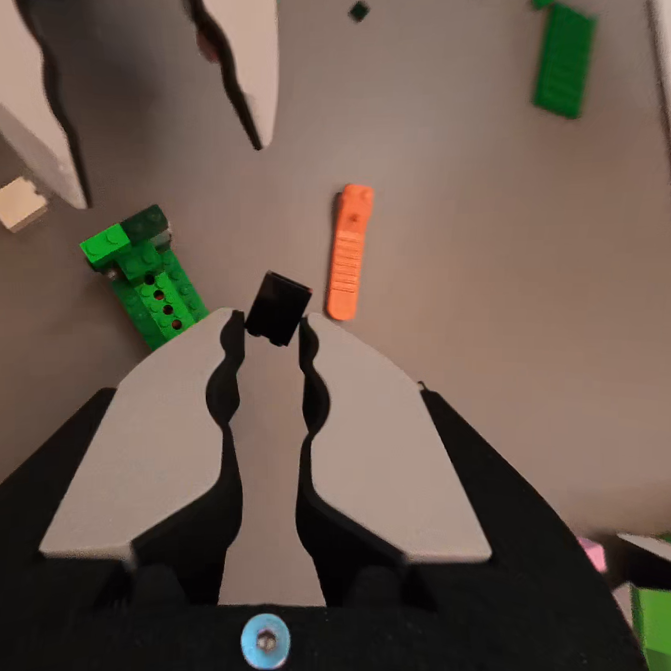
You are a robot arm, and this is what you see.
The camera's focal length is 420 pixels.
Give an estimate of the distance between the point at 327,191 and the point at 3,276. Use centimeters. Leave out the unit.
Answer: 16.8
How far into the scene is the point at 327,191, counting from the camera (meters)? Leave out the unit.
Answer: 0.238
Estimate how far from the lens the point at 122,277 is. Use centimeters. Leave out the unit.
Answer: 18.0
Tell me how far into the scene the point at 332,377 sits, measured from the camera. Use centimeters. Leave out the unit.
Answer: 9.9
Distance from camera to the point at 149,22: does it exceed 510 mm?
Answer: no
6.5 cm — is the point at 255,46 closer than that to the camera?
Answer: no
